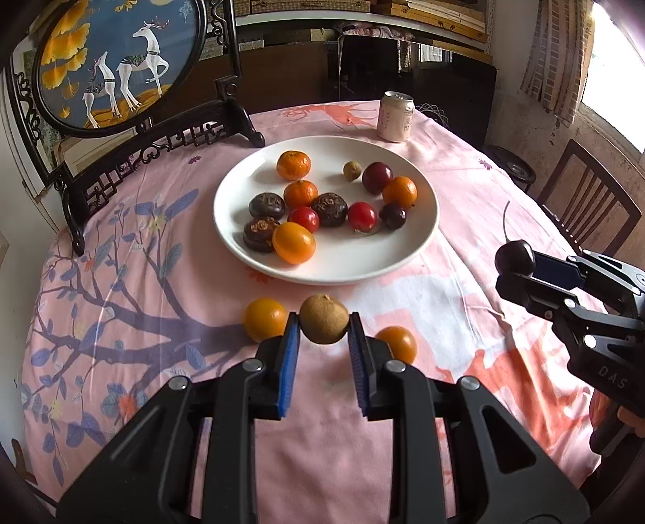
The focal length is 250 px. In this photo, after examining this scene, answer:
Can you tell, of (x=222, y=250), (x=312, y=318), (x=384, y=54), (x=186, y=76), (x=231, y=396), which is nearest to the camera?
(x=231, y=396)

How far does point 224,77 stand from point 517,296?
0.497 metres

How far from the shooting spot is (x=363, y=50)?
6.489ft

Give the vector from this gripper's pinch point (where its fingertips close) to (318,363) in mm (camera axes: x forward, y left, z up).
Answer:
(53, 3, -51)

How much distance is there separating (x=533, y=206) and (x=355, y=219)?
340 mm

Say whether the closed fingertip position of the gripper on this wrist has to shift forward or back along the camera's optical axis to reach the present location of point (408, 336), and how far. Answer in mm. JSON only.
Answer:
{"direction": "forward", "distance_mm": 36}

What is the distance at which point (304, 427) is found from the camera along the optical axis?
0.498 feet

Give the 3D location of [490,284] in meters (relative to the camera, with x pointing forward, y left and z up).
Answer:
(0.224, -0.182, -0.031)

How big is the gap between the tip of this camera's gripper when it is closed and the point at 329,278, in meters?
0.064

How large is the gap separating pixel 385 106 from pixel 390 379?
43.5 centimetres

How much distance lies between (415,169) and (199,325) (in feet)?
1.008

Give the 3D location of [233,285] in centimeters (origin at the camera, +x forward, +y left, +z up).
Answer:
(22.4, 8.5, -2.8)

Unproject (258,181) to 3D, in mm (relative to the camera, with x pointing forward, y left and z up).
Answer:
(311, 86, 99)

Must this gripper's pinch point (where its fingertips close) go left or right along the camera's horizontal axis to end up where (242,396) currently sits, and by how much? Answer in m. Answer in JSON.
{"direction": "left", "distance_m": 0.024}

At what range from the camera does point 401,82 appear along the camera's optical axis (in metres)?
1.895

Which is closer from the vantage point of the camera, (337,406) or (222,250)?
(337,406)

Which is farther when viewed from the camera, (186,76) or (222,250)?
(186,76)

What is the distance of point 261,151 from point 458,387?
0.343m

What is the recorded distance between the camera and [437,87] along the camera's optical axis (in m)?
1.498

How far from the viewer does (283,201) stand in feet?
0.882

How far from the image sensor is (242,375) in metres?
0.072

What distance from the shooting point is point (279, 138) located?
421 mm

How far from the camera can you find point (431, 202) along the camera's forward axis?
0.259 metres

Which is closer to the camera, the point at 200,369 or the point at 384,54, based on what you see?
the point at 200,369

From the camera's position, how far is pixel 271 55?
2.512ft

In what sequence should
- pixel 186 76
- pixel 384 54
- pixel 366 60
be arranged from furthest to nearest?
1. pixel 366 60
2. pixel 384 54
3. pixel 186 76

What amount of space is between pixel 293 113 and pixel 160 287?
46.8 centimetres
